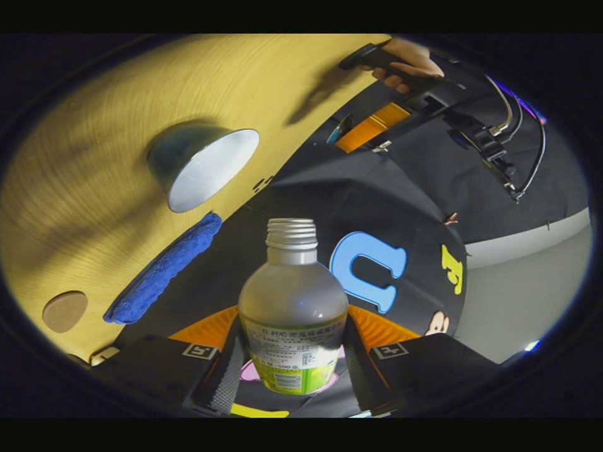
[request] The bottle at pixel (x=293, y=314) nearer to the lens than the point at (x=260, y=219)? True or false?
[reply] True.
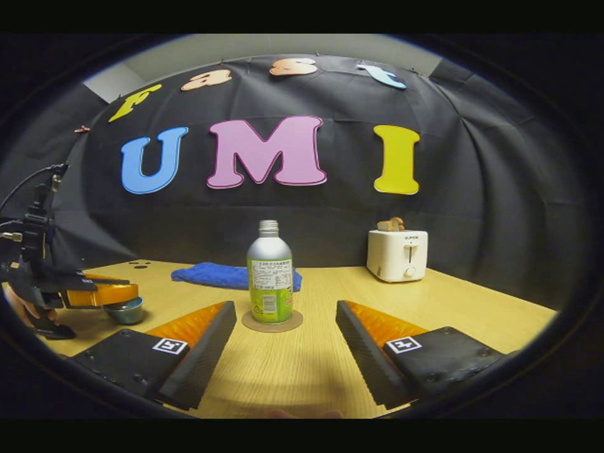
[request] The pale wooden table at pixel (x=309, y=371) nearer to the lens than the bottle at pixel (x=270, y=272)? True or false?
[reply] True.
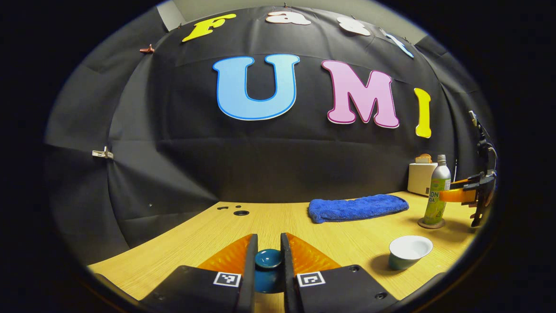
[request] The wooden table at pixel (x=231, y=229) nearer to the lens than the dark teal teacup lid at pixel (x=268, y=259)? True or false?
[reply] False.
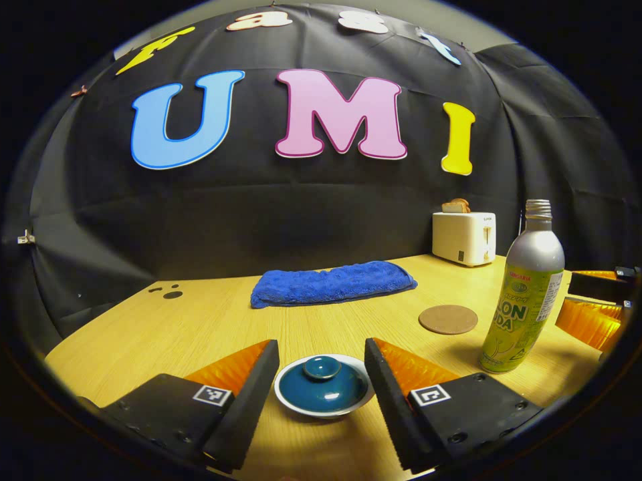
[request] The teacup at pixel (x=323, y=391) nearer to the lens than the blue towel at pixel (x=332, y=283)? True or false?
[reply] True.
